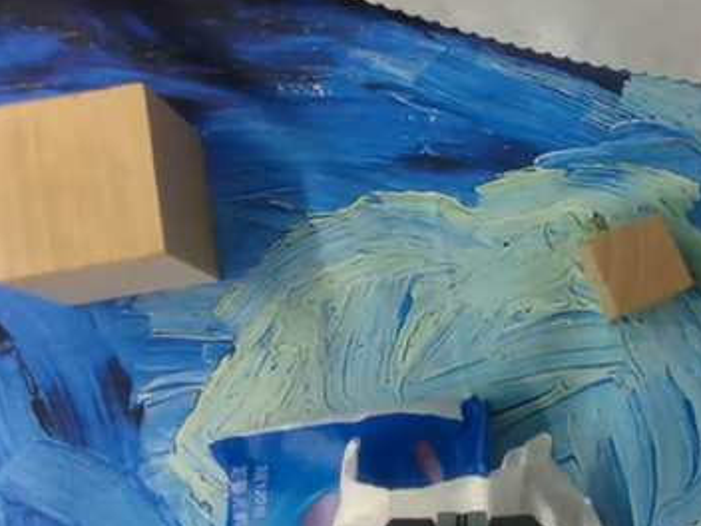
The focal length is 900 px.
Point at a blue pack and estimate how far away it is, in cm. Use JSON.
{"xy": [425, 441], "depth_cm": 29.8}
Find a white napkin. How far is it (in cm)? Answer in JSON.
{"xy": [526, 489], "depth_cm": 29.1}
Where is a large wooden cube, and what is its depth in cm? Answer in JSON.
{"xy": [98, 230], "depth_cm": 29.2}
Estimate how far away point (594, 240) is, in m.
0.319
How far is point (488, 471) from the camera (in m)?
0.300
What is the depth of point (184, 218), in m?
0.315
